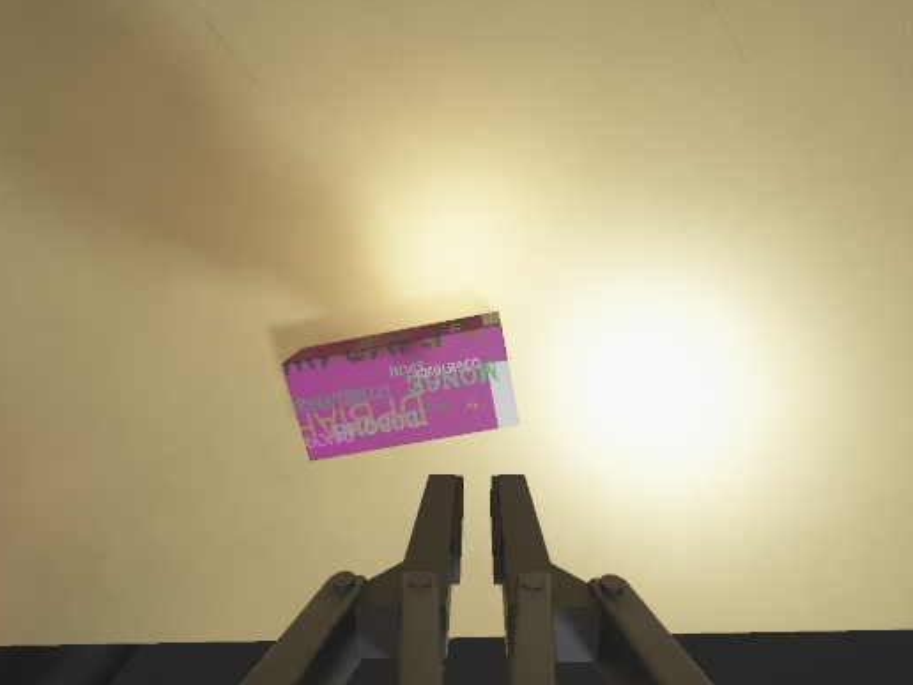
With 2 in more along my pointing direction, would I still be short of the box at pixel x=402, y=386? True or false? True
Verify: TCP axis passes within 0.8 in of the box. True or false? False
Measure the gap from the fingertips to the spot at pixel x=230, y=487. 6.9 in
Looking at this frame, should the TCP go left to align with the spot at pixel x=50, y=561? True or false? True
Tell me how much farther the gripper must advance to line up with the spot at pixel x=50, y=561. 4.2 in
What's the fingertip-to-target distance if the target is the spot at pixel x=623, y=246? 5.5 in
